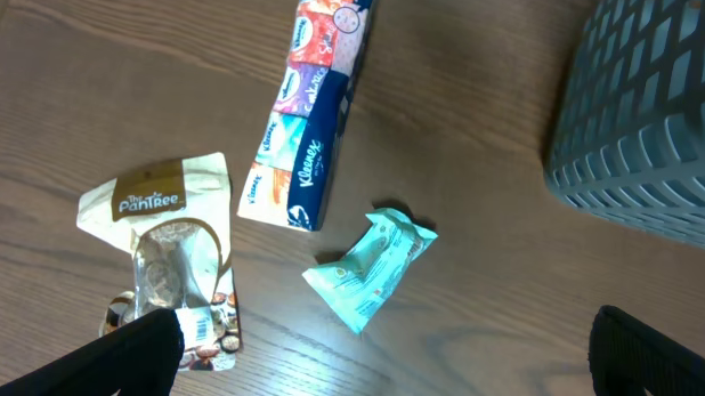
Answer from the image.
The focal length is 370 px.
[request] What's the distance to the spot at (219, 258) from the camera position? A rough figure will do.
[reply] 40 cm
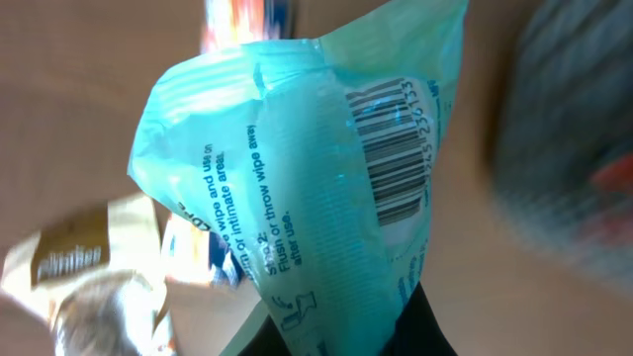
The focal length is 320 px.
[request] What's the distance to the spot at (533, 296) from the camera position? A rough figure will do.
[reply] 32 cm
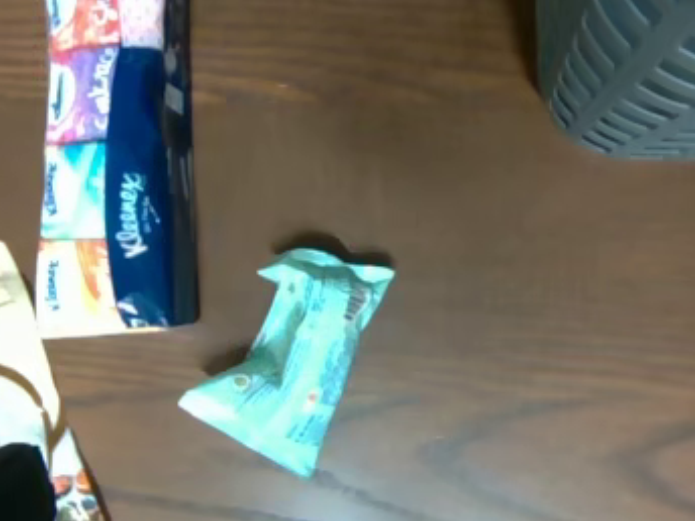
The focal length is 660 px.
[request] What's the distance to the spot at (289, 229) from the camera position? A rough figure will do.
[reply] 41 cm
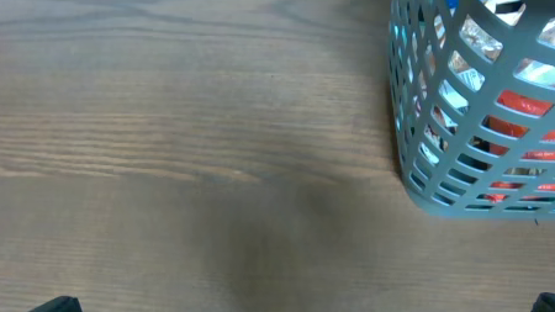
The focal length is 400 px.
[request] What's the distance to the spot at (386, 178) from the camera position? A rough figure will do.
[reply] 39 cm
